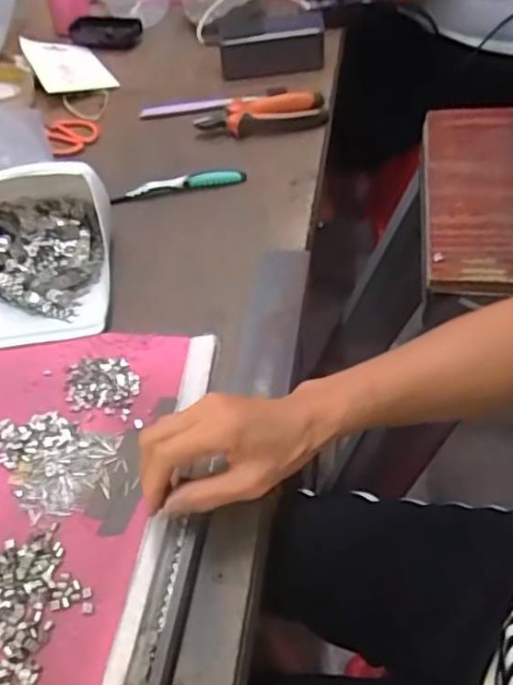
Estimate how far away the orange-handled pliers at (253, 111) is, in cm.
73.6
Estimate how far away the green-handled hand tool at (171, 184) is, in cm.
67.9
